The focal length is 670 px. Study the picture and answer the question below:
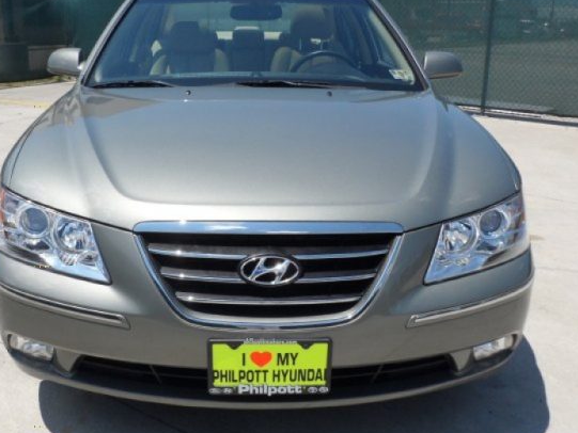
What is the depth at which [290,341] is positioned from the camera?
199 centimetres

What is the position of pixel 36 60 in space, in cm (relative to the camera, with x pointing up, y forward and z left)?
(351, 1460, 565)

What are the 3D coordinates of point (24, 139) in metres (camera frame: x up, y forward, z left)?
(0.31, 2.63, 1.07)

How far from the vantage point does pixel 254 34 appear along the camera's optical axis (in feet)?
11.3

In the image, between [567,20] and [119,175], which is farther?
[567,20]

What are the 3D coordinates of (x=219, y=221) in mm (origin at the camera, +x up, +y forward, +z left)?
(-14, 1971, 207)

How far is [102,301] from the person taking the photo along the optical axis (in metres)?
2.00

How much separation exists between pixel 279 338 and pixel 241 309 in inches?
5.5

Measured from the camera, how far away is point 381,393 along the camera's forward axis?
6.98 feet

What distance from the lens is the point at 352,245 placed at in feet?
6.64

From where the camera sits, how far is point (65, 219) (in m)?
2.10

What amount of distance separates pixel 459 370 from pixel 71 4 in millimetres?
14891

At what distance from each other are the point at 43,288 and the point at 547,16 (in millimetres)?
9183

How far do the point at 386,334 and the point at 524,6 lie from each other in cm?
877

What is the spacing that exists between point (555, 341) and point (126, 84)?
93.6 inches

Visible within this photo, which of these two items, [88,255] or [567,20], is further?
[567,20]

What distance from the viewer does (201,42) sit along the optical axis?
3.39 metres

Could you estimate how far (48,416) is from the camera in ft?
8.36

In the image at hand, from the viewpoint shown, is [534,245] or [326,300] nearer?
[326,300]

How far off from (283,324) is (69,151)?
3.36 ft

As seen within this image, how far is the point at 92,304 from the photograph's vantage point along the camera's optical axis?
2.01 meters

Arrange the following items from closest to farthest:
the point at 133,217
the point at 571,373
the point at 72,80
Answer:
the point at 133,217
the point at 571,373
the point at 72,80

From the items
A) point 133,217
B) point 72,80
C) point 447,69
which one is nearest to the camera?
point 133,217
